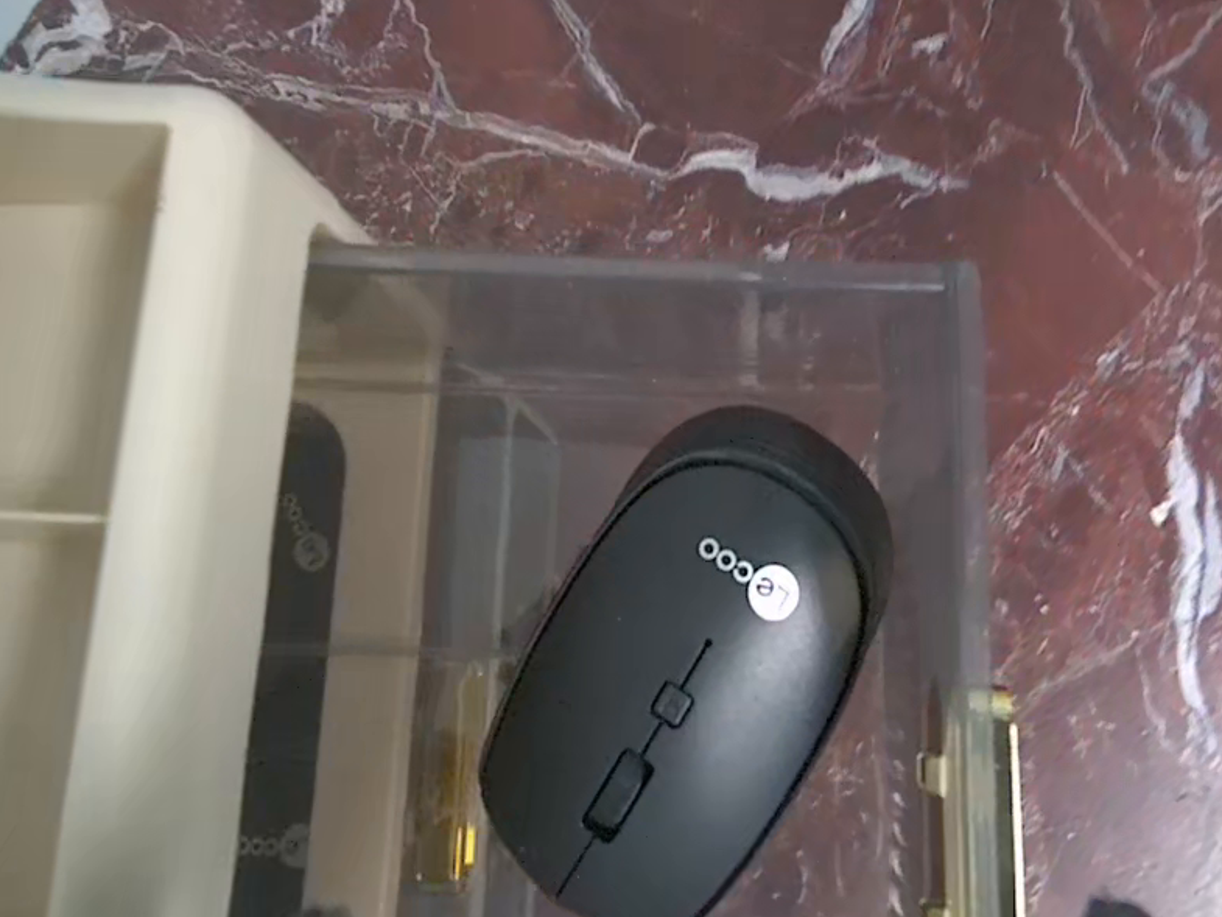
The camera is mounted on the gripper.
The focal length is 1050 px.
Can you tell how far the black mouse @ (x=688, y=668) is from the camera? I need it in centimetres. 19.5 centimetres.
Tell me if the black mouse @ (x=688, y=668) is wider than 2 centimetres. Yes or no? Yes.
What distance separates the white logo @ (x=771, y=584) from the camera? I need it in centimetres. 19.6 centimetres.
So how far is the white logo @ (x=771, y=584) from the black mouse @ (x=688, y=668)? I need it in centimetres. 2.1 centimetres.
